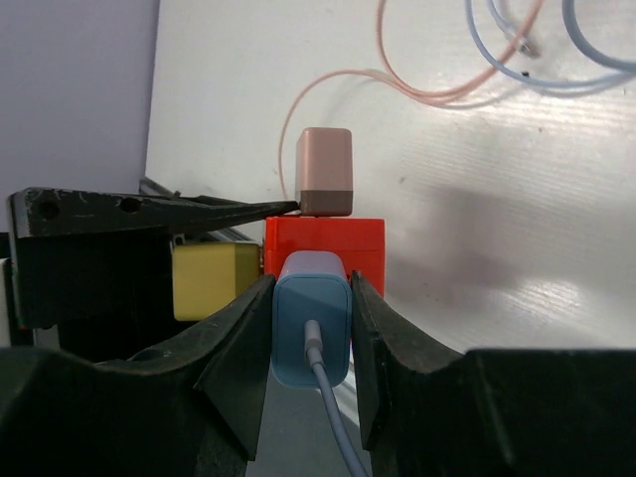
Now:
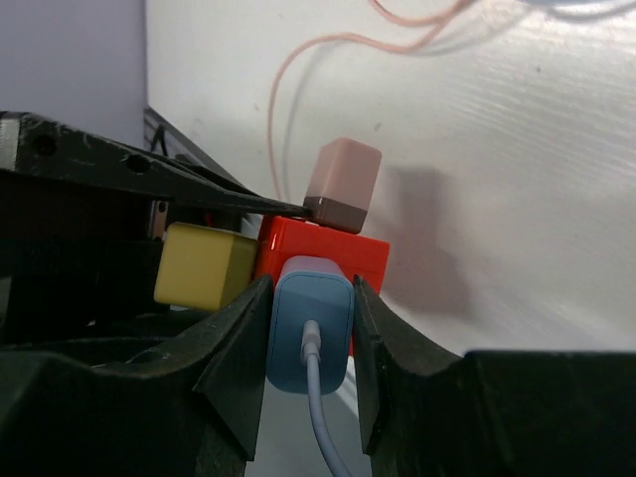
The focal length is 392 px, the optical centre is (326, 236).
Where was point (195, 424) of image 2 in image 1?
on the gripper
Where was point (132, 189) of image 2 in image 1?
moved
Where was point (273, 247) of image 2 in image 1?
moved
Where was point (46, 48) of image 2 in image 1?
[56, 123]
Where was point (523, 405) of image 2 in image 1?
on the gripper
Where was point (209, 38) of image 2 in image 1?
[224, 115]
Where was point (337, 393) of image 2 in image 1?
hidden
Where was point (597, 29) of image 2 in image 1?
[581, 102]
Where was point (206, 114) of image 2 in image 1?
[216, 181]
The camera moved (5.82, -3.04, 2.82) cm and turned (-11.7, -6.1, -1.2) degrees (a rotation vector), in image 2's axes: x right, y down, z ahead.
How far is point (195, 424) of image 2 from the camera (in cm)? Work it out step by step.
In image 1: it moves with the camera, so can't triangulate
Depth by eye ≈ 6.3 cm
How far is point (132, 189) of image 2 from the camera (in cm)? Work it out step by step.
In image 1: it moved, so can't triangulate
Depth by eye ≈ 16.0 cm
